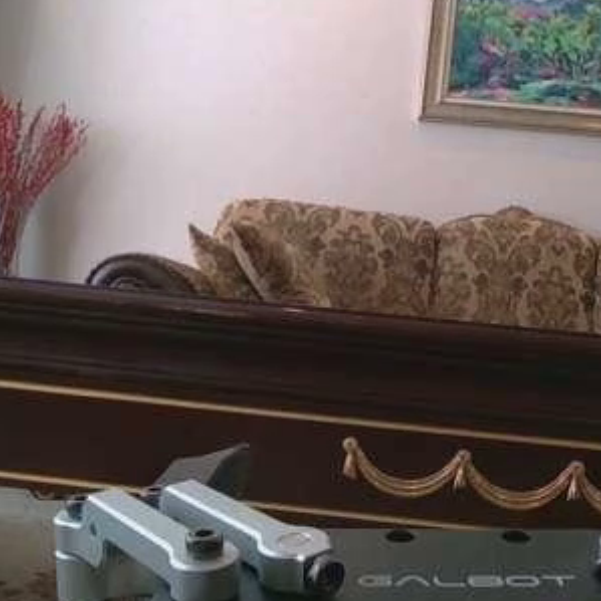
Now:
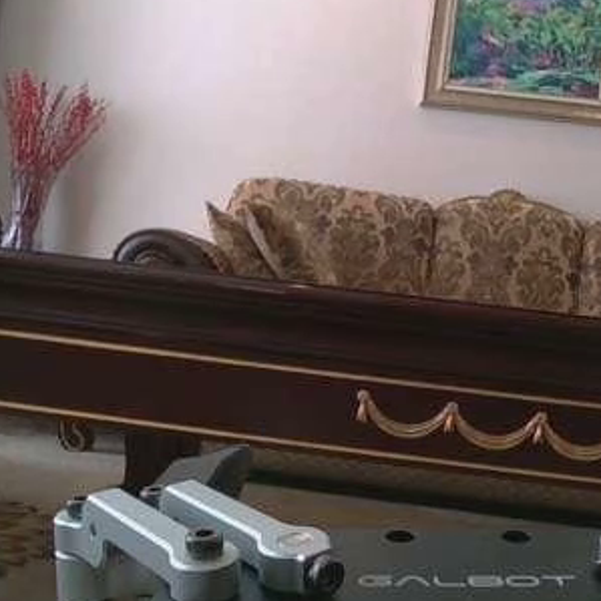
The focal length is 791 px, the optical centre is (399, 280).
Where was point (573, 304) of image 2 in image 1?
[589, 327]
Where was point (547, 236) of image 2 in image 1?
[558, 254]
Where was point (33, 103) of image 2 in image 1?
[8, 126]
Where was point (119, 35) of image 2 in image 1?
[101, 53]
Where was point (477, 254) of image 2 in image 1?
[483, 275]
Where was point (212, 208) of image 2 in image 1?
[194, 230]
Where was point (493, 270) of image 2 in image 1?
[501, 292]
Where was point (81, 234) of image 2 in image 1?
[61, 264]
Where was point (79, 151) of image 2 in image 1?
[58, 176]
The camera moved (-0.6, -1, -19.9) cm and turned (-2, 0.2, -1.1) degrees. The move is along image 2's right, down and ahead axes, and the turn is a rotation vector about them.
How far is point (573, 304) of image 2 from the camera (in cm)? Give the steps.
Match in image 1: (589, 327)
Lens distortion: small
Without the rotation = (589, 327) rotated by (2, -0.2, 1.1) degrees = (585, 303)
Shift in x = 585 − 573 = 12 px
Pixels from centre = 585 − 399 = 186 px
Depth = (focal length × move right − pixels from centre × move ahead) / shift = (791 × (-0.6) − 186 × (-19.9)) / 12 = (-474.6 − (-3701.4)) / 12 = 3226.8 / 12 = 268.9 cm
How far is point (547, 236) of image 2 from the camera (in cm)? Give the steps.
Match in image 1: (558, 254)
Lens distortion: small
Without the rotation = (558, 254) rotated by (2, -0.2, 1.1) degrees = (556, 229)
Shift in x = 556 − 547 = 9 px, too small to triangulate
Depth ≈ 281.4 cm
